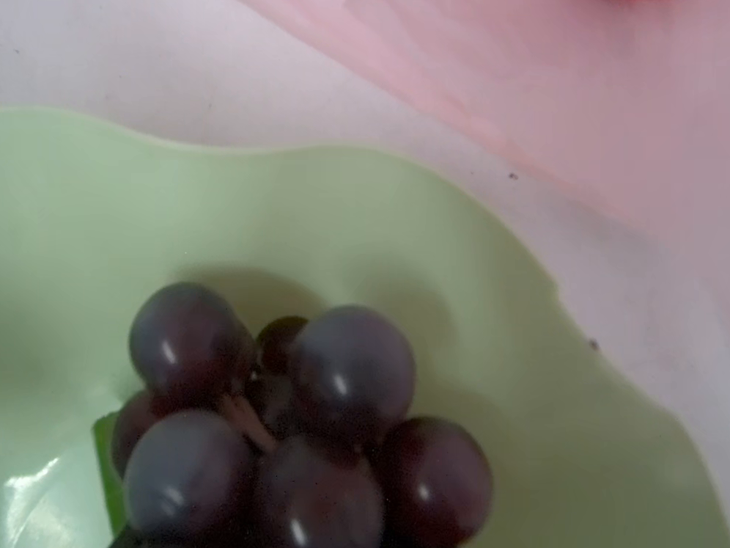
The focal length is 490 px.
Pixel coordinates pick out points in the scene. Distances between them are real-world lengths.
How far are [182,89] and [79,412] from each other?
0.085 metres

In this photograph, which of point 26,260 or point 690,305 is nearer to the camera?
point 26,260

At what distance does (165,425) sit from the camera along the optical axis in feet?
0.229

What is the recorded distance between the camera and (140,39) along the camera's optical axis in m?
0.125

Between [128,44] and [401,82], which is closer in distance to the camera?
[128,44]

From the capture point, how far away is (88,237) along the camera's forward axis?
0.271 feet

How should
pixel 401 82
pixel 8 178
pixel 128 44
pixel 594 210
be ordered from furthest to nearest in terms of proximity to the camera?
pixel 594 210 → pixel 401 82 → pixel 128 44 → pixel 8 178

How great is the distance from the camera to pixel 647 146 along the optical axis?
0.565 ft

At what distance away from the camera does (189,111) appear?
0.130 meters

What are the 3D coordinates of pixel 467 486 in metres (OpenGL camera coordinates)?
(0.014, -0.030, -0.080)

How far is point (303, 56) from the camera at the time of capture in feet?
0.454

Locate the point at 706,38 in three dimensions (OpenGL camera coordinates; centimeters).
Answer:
(10.7, 7.1, -17.7)

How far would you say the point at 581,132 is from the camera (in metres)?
0.165

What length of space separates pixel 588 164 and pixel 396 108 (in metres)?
0.064

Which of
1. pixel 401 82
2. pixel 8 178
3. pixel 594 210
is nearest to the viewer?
pixel 8 178

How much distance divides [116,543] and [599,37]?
0.180 m

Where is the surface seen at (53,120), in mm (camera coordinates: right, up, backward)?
(-49, 23, -70)

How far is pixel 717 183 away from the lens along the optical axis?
0.181m

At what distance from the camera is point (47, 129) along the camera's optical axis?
2.76 inches

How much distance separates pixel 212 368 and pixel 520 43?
0.133 meters

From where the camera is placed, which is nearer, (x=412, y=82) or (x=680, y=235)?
(x=412, y=82)

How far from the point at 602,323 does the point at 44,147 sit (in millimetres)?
162
